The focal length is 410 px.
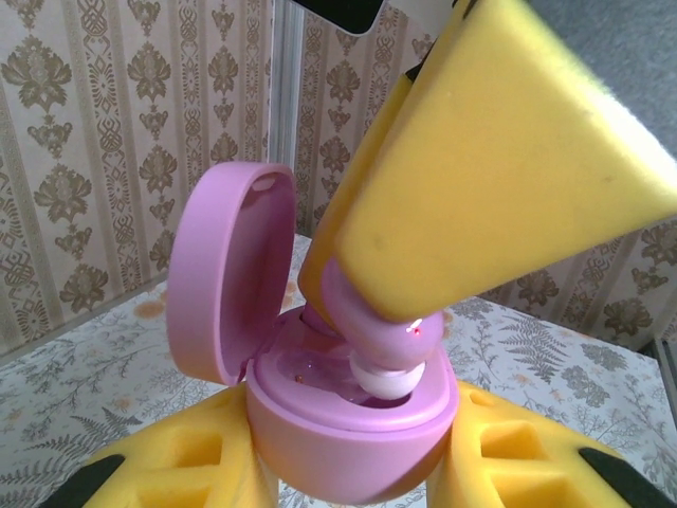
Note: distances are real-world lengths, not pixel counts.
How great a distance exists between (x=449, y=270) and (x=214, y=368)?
50 mm

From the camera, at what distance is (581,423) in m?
0.480

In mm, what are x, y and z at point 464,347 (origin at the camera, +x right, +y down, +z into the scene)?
(173, 131, 580)

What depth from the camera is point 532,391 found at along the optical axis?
519 mm

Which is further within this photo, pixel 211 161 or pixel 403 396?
pixel 211 161

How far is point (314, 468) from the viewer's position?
0.070 metres

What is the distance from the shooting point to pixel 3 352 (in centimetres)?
49.1

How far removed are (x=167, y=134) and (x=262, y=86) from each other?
0.762ft

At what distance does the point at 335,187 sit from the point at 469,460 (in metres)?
0.790

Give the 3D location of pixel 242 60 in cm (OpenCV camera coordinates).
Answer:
(-16.8, -32.8, 69.3)

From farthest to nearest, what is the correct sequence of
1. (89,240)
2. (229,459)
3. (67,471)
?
(89,240) → (67,471) → (229,459)

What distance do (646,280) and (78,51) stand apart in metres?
0.834

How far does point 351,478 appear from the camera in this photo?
6.9 cm

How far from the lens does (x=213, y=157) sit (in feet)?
2.318

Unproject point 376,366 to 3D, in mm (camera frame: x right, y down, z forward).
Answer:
(5, 18, 65)

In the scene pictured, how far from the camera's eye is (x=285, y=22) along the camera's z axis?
726 millimetres

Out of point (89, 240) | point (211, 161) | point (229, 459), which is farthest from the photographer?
point (211, 161)

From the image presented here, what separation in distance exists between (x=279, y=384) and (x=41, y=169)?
0.532m

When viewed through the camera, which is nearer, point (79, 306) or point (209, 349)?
point (209, 349)

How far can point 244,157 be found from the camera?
78.1 cm

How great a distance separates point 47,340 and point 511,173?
23.95 inches

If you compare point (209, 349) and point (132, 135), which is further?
point (132, 135)

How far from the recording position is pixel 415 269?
0.166 feet
